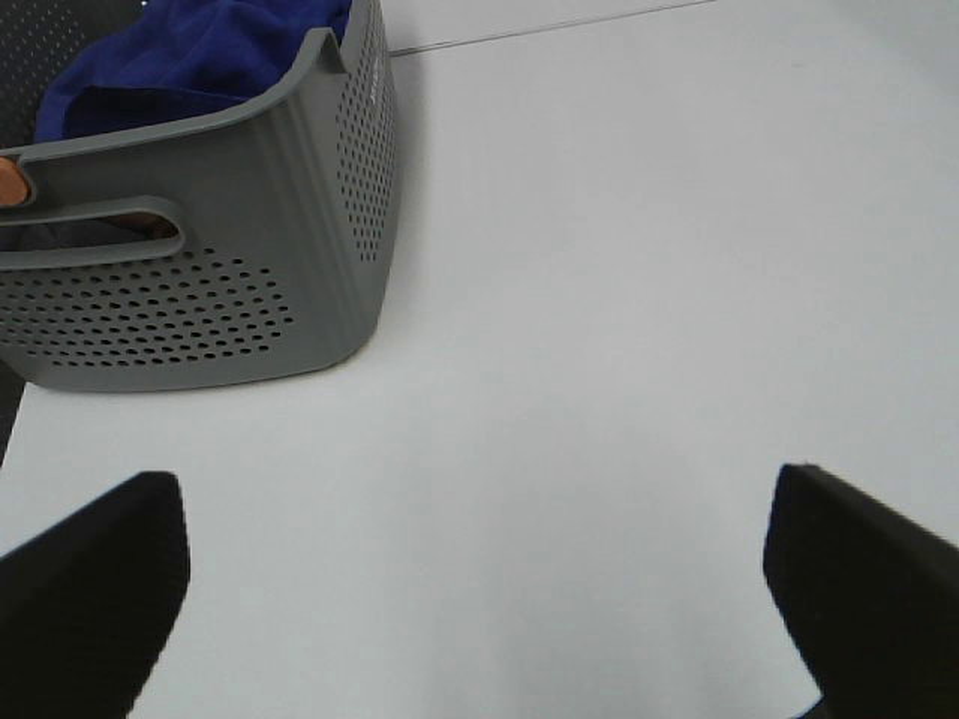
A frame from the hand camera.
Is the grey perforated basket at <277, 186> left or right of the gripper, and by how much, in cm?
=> 8.8 cm left to line up with the grey perforated basket at <277, 186>.
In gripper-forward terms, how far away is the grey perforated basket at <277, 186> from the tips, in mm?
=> About 242 mm along the axis.
